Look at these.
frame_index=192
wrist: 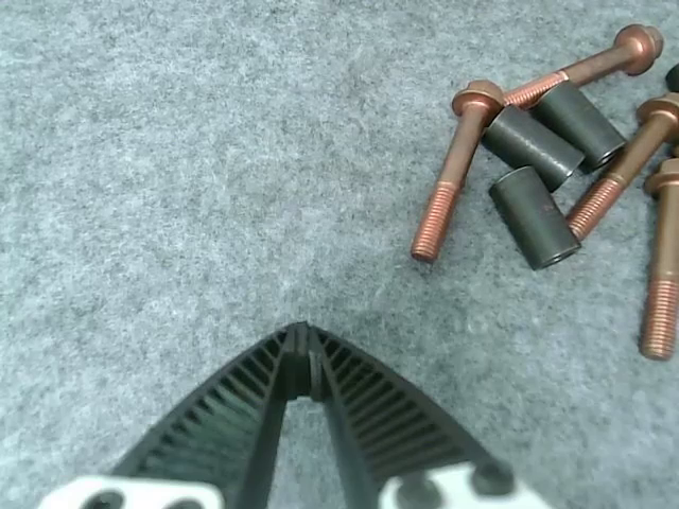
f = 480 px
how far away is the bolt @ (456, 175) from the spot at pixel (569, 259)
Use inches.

Close to 2 in.

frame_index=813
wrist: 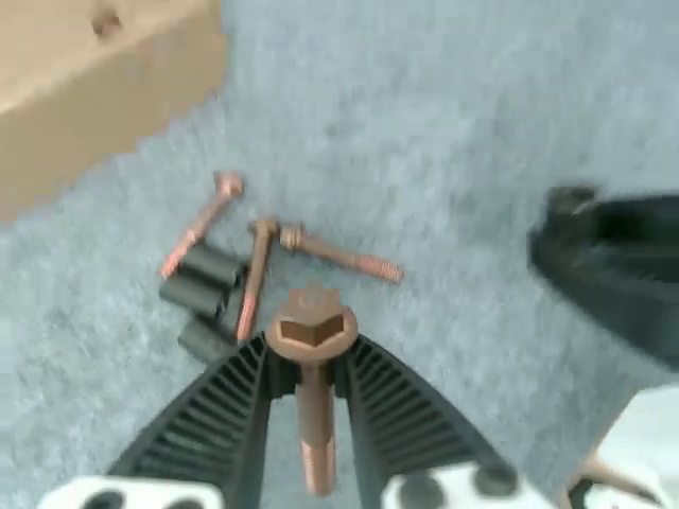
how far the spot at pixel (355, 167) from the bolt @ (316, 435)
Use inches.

Somewhere around 9 in.

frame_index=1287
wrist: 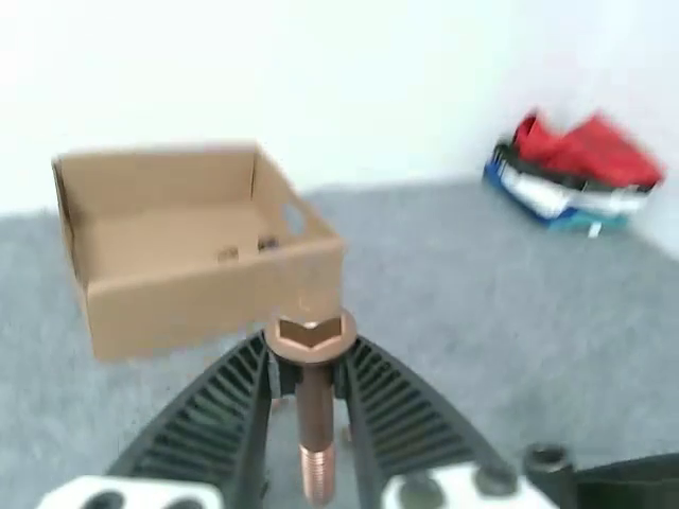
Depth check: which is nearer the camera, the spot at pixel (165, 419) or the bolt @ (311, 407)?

I'd say the spot at pixel (165, 419).

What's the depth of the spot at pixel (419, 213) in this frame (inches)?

Roughly 24 in.

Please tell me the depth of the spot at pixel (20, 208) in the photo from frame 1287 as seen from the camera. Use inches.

I'd say 18 in.

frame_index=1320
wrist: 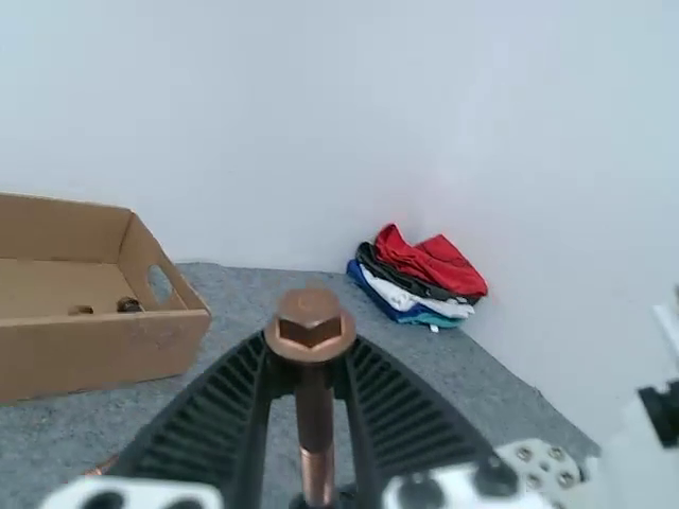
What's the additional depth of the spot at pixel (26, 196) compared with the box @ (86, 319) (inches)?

The spot at pixel (26, 196) sits 5 in further back.

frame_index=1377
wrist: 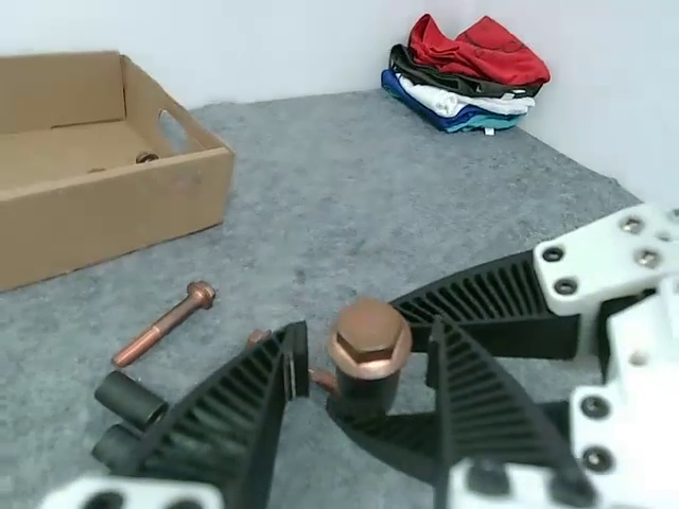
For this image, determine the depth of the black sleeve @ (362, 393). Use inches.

The camera is 5 in from the black sleeve @ (362, 393).

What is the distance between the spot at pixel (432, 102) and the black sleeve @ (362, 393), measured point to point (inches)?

Best guess: 22 in.

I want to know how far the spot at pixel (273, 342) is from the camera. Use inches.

5 in, roughly.

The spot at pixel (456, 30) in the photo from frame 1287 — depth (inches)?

About 23 in.

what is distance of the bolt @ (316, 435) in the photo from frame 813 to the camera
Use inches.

Around 5 in.

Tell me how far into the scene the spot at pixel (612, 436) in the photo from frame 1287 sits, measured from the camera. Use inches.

15 in from the camera.

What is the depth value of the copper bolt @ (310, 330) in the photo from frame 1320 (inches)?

About 4 in from the camera.

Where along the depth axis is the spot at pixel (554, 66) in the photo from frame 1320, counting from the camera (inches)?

That's 28 in.

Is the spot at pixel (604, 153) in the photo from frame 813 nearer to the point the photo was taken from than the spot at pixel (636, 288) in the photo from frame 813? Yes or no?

No

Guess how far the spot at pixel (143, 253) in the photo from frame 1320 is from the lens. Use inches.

19 in, roughly.

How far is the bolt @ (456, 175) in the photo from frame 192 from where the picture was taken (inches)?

Estimated at 7 in.

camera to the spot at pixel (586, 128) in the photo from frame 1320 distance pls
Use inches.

That's 26 in.

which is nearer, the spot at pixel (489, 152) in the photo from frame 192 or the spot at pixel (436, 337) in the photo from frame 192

The spot at pixel (436, 337) in the photo from frame 192.

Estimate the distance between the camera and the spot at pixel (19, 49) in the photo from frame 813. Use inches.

Estimated at 13 in.

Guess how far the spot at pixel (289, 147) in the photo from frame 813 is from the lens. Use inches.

Around 13 in.

